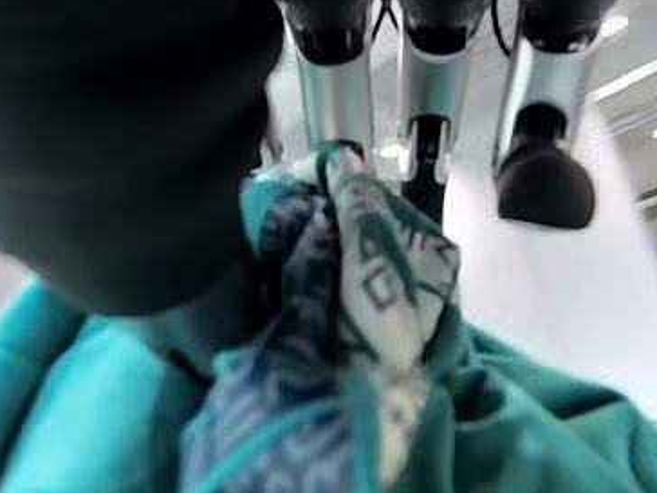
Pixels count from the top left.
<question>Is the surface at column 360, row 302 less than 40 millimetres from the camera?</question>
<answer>No.</answer>
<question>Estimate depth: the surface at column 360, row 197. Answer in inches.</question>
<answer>3.9 inches.</answer>
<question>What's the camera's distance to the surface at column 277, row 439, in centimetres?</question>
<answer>7.4 centimetres.</answer>
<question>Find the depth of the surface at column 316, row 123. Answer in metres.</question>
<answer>0.166 metres.</answer>
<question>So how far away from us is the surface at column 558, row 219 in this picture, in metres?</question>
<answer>0.131 metres.</answer>
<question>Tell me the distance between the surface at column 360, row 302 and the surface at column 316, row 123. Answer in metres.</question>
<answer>0.090 metres.</answer>
